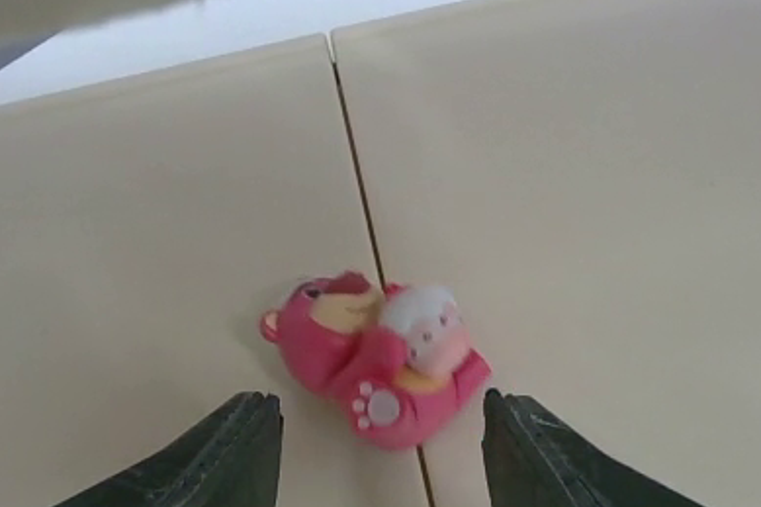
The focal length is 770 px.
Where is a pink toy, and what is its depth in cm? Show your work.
Pixel: (394, 355)
Edge pixels: (317, 280), (453, 416)
Size in the image = √((453 - 317)² + (416 - 280)²) = 192 px
Physical size ≈ 5.1 cm
Distance from the camera = focal length · physical size / size in the image = 770 · 5.1 / 192 = 20.5 cm
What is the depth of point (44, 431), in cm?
23.3
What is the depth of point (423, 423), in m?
0.20
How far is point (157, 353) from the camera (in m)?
0.24
